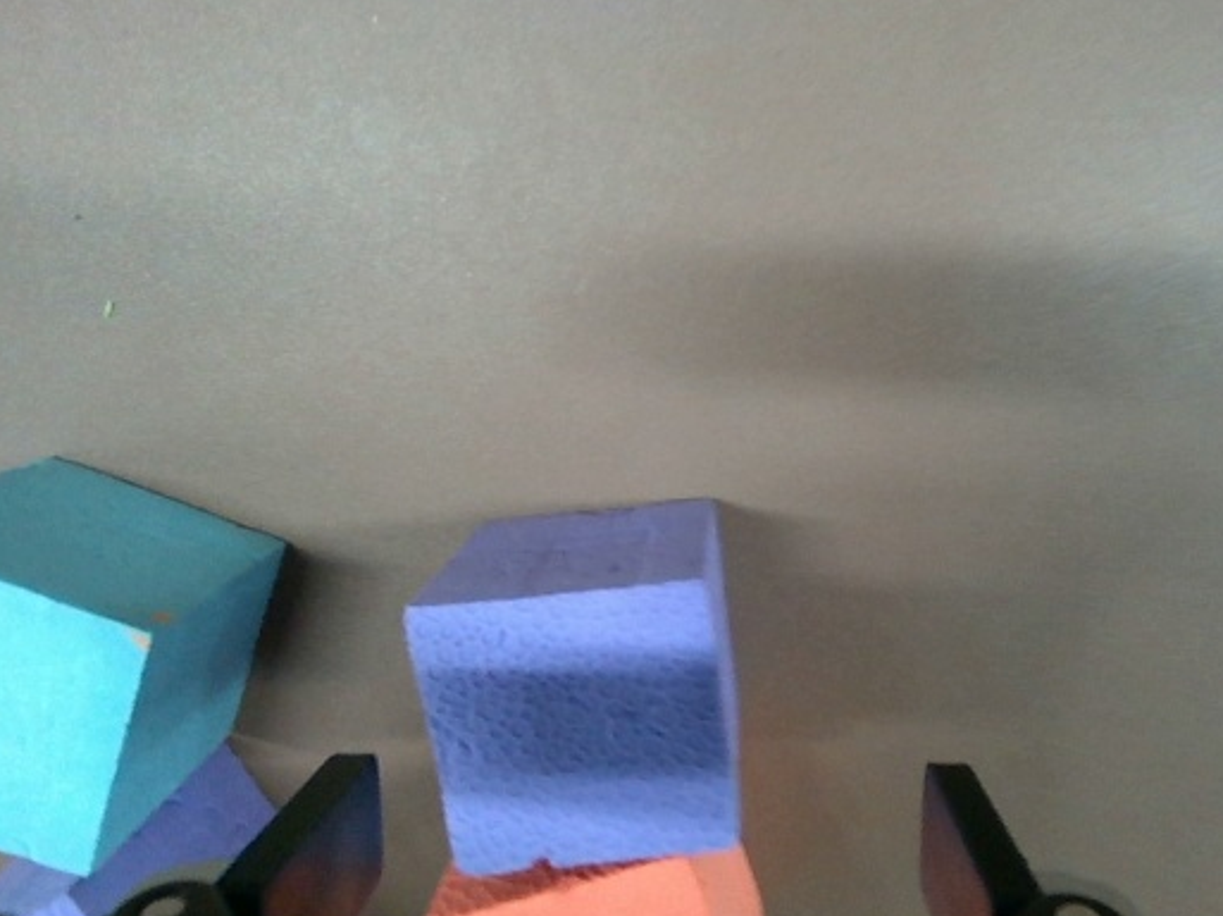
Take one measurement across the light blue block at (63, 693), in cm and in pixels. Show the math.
True size ~ 8.4 cm
Opposite edges: (17, 855), (123, 484)
Size in the image = sqrt((123 - 17)**2 + (855 - 484)**2) = 386 px
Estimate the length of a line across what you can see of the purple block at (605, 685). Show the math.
True size ~ 6.0 cm
Opposite edges: (426, 705), (729, 672)
Size in the image = sqrt((729 - 426)**2 + (705 - 672)**2) = 305 px
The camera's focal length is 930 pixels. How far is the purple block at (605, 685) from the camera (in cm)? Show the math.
Distance = focal length * true size / size in the image = 930 * 6.0 / 305 = 18.3 cm
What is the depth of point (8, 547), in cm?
18.8
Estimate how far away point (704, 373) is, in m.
0.225
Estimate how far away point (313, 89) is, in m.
0.210
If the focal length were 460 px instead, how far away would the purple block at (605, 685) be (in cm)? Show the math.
Distance = focal length * true size / size in the image = 460 * 6.0 / 305 = 9.0 cm
